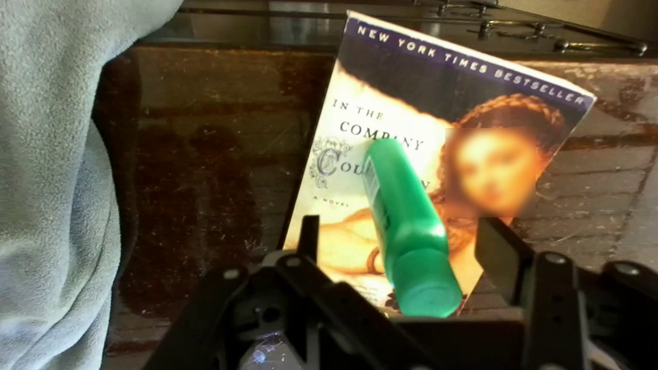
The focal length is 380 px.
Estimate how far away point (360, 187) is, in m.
0.217
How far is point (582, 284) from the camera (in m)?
0.115
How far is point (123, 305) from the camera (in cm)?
29.7
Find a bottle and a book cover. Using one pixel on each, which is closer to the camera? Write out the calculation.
Bottle: pixel (408, 205), depth ≈ 14.8 cm
Book cover: pixel (354, 82), depth ≈ 18.7 cm
Depths: 14.8 < 18.7
Closer: bottle
